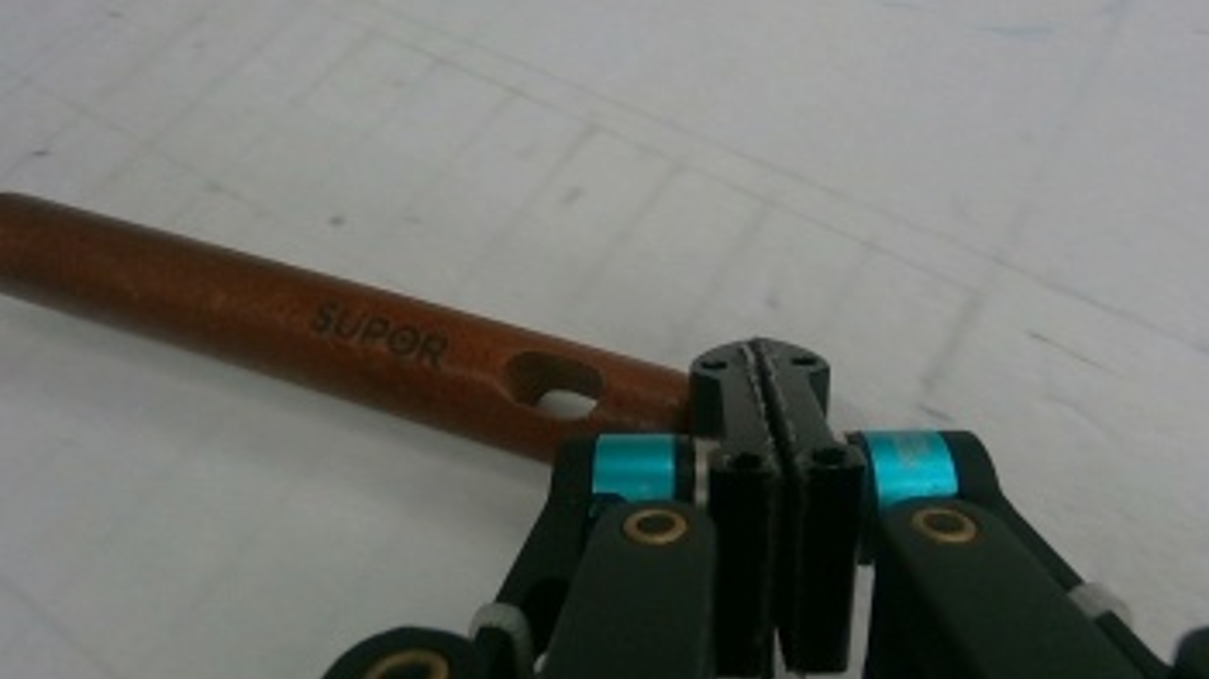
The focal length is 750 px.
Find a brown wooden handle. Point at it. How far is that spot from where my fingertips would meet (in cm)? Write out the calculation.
Where the fingertips would meet: at (733, 421), depth ≈ 11.2 cm
Brown wooden handle: at (449, 370), depth ≈ 10.5 cm
Forward = object depth - fingertip depth = 10.5 - 11.2 = -0.7 cm
Right of the fingertips ≈ -4.0 cm
Down from the fingertips ≈ -0.8 cm
Straight-line distance = sqrt(forward^2 + right^2 + down^2) = sqrt((-0.7)^2 + (-4.0)^2 + (-0.8)^2) = 4.1 cm
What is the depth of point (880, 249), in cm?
13.2
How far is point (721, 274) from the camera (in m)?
0.131
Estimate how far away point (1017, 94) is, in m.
0.146
